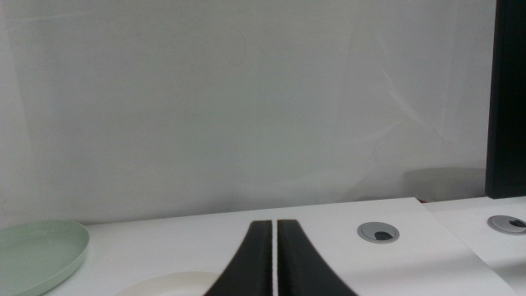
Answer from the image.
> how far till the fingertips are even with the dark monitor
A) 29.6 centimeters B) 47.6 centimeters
A) 29.6 centimeters
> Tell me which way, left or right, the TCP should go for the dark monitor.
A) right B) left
A) right
